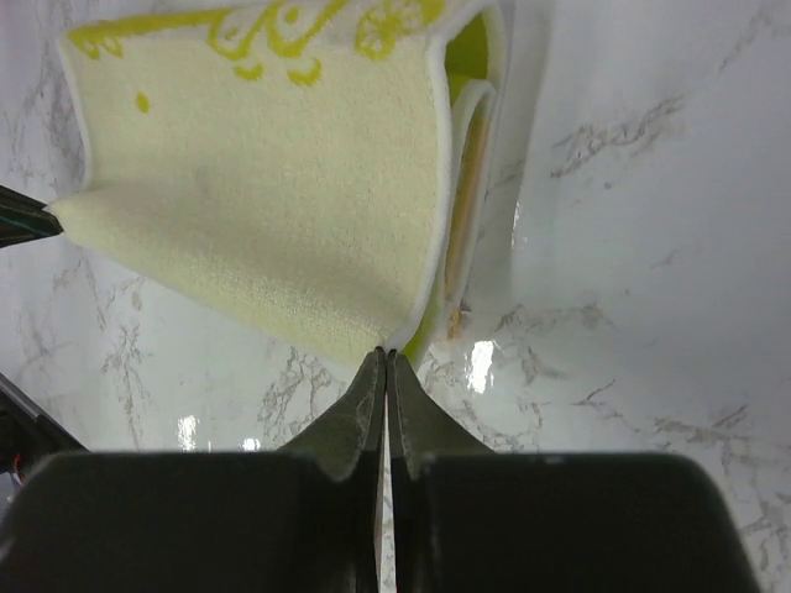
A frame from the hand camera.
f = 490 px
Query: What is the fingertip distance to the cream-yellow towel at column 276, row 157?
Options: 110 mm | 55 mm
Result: 110 mm
